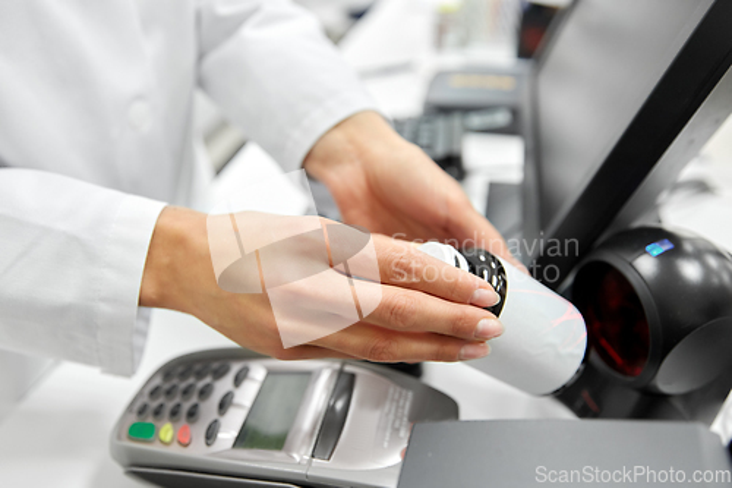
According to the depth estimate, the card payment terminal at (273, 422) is 329 mm from the camera.
